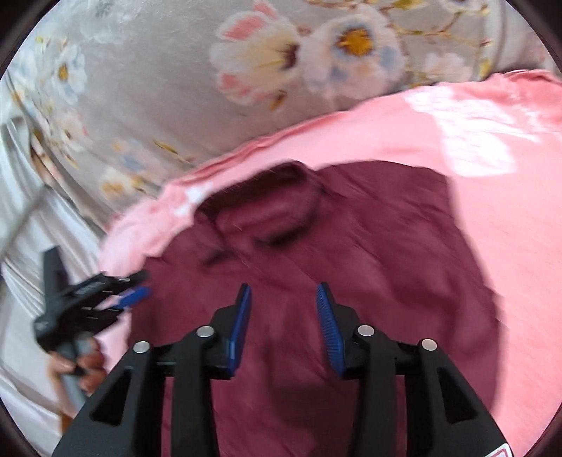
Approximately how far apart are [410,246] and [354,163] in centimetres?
13.7

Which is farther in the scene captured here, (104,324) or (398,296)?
(104,324)

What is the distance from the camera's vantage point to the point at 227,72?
0.294 metres

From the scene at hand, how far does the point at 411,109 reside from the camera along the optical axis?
0.967ft

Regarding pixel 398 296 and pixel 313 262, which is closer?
pixel 398 296

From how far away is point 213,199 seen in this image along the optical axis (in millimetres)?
360

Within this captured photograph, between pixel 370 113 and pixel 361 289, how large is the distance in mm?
344

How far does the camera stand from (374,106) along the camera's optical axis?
1.137ft

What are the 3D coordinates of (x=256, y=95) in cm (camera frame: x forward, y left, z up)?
(34.5, 4.7, 26.4)

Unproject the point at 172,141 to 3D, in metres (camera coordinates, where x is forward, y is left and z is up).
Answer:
(0.437, 0.262, 0.226)

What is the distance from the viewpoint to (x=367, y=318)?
0.155 metres

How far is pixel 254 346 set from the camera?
19.4 centimetres

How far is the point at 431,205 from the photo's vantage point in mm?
172

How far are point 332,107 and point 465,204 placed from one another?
32.8 centimetres

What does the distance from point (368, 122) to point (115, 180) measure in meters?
0.705

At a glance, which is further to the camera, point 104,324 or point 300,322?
point 104,324

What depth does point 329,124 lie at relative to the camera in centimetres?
38.7

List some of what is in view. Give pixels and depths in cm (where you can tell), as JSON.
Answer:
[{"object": "pink blanket", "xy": [509, 229]}, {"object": "jacket", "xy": [386, 253], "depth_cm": 17.8}]
